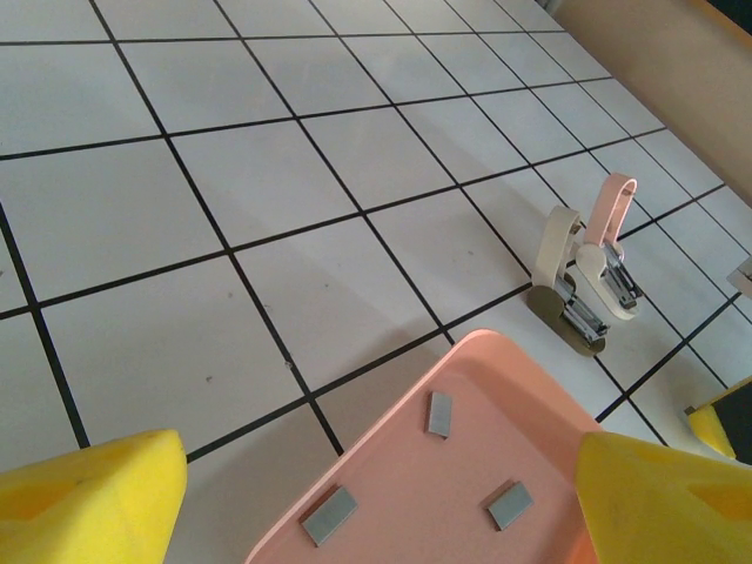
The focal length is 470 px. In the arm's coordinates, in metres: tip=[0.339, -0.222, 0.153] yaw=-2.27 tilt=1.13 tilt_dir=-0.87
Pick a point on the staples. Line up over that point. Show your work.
Staples: pixel (440, 414)
Where the gripper would land: (279, 534)
Gap right in the image ≈ 0.085 m
Gap up in the image ≈ 0.068 m
Image right, in the arm's axes = (cos(yaw), sin(yaw)) = (cos(-2.27), sin(-2.27)) = (-0.644, -0.765)
Image up, in the arm's axes = (-sin(yaw), cos(yaw)) = (0.765, -0.644)
Move = gap right × image right + gap up × image up = 0.085 × (-0.644, -0.765) + 0.068 × (0.765, -0.644) = (-0.003, -0.109) m
Goal = tip + move = (0.339, -0.222) + (-0.003, -0.109) = (0.336, -0.331) m
Distance to move = √((-0.003)² + (-0.109)²) = 0.109 m
Lined up to begin with (within 0.02 m)? 0.109 ≥ 0.02, so no
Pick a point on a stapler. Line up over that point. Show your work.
Stapler: pixel (562, 310)
Where the gripper would land: (279, 534)
Gap right in the image ≈ 0.179 m
Gap up in the image ≈ 0.148 m
Image right, in the arm's axes = (cos(yaw), sin(yaw)) = (cos(-2.27), sin(-2.27)) = (-0.644, -0.765)
Image up, in the arm's axes = (-sin(yaw), cos(yaw)) = (0.765, -0.644)
Move = gap right × image right + gap up × image up = 0.179 × (-0.644, -0.765) + 0.148 × (0.765, -0.644) = (-0.002, -0.232) m
Goal = tip + move = (0.339, -0.222) + (-0.002, -0.232) = (0.337, -0.454) m
Distance to move = √((-0.002)² + (-0.232)²) = 0.232 m
Lined up to begin with (within 0.02 m)? 0.232 ≥ 0.02, so no
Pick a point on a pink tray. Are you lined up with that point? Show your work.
Pink tray: pixel (507, 387)
Where the gripper would land: (279, 534)
Gap right in the image ≈ 0.124 m
Gap up in the image ≈ 0.085 m
Image right, in the arm's axes = (cos(yaw), sin(yaw)) = (cos(-2.27), sin(-2.27)) = (-0.644, -0.765)
Image up, in the arm's axes = (-sin(yaw), cos(yaw)) = (0.765, -0.644)
Move = gap right × image right + gap up × image up = 0.124 × (-0.644, -0.765) + 0.085 × (0.765, -0.644) = (-0.015, -0.150) m
Goal = tip + move = (0.339, -0.222) + (-0.015, -0.150) = (0.324, -0.372) m
Distance to move = √((-0.015)² + (-0.150)²) = 0.151 m
Lined up (within 0.02 m)? 0.151 ≥ 0.02, so no
